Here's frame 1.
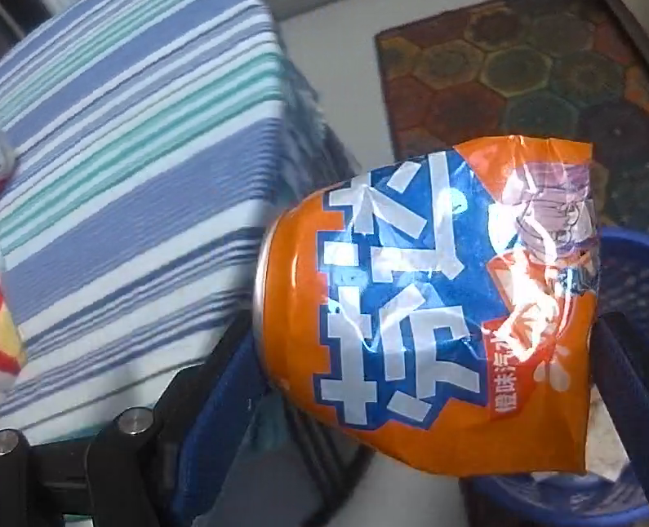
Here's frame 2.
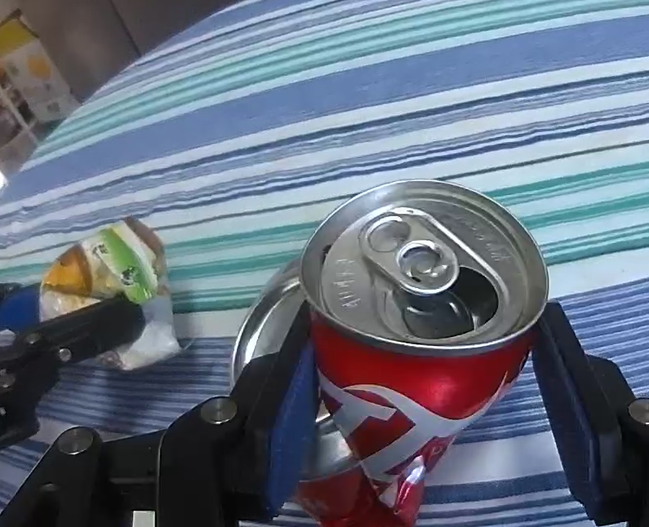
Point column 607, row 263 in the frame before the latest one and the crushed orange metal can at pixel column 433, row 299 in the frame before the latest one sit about 37.5 centimetres from each other.
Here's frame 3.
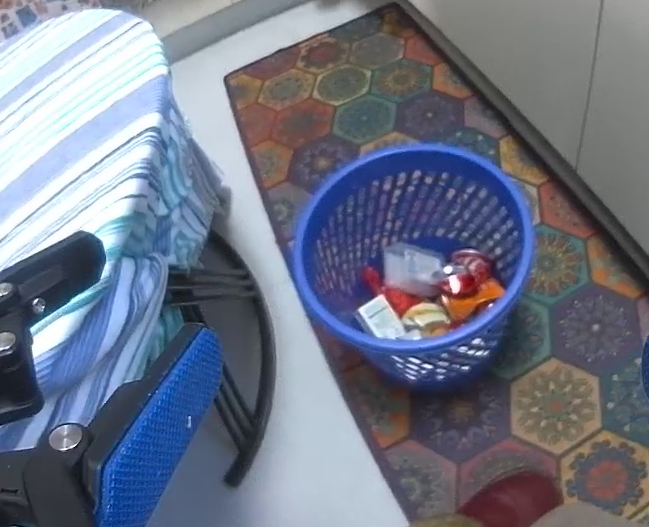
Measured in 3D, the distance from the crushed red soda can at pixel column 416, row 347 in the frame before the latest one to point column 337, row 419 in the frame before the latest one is 3.1 centimetres.
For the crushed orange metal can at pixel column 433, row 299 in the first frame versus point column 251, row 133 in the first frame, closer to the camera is the crushed orange metal can at pixel column 433, row 299 in the first frame.
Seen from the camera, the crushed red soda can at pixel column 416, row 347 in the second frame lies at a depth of 10.0 centimetres.
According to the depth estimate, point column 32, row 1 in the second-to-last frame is 120.2 centimetres from the camera.
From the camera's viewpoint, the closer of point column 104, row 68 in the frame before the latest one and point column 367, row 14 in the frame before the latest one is point column 367, row 14 in the frame before the latest one.
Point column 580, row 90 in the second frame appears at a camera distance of 23.3 centimetres.
